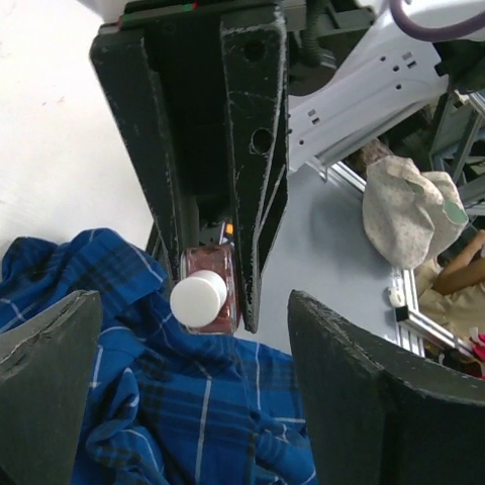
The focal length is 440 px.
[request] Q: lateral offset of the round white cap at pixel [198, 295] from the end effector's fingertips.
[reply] right by 2 millimeters
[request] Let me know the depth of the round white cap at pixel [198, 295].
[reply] 144 millimeters
